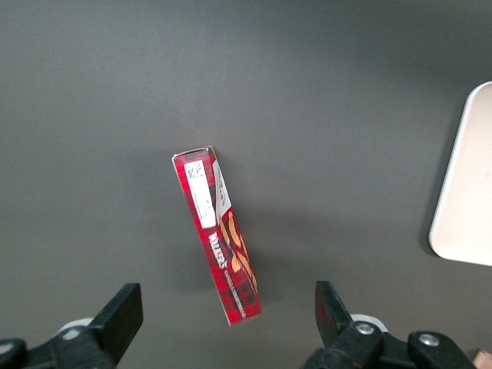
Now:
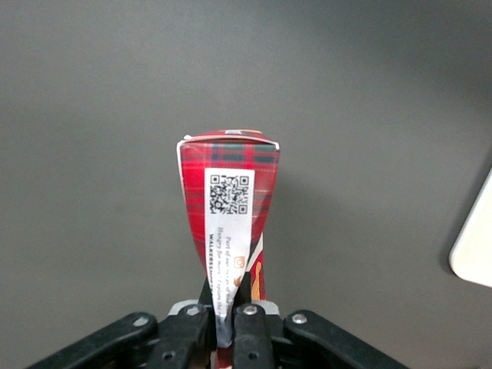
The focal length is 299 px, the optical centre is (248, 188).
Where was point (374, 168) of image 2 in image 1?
[341, 160]
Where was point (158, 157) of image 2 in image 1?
[129, 172]
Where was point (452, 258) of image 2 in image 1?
[431, 240]
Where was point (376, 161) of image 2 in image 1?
[341, 152]
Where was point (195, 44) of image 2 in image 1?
[152, 61]
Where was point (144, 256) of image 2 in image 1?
[127, 272]
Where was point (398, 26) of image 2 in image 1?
[341, 23]
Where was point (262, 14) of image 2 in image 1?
[212, 27]
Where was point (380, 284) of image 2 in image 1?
[364, 274]
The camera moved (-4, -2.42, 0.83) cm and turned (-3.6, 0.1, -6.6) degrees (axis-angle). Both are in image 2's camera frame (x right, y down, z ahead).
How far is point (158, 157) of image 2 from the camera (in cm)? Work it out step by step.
Same point in image 1: (129, 172)
Lens distortion: small
With the camera's turn undone = (129, 172) rotated by (3.6, -0.1, 6.6) degrees = (131, 139)
Shift in x = 131 − 158 = -27 px
Pixels from centre = 131 − 248 = -117 px
Depth = (focal length × move right − pixels from centre × move ahead) ÷ shift = (299 × (-4) − (-117) × 0.83) ÷ (-27) = (-1196 − (-97.11)) ÷ (-27) = -1098.89 ÷ (-27) = 40.7 cm
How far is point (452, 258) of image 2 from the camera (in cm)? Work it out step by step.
Same point in image 1: (431, 240)
Lens distortion: small
With the camera's turn undone = (431, 240) rotated by (3.6, -0.1, 6.6) degrees = (422, 241)
Shift in x = 422 − 452 = -30 px
Pixels from centre = 422 − 248 = 174 px
Depth = (focal length × move right − pixels from centre × move ahead) ÷ shift = (299 × (-4) − 174 × 0.83) ÷ (-30) = (-1196 − 144.42) ÷ (-30) = -1340.42 ÷ (-30) = 44.7 cm
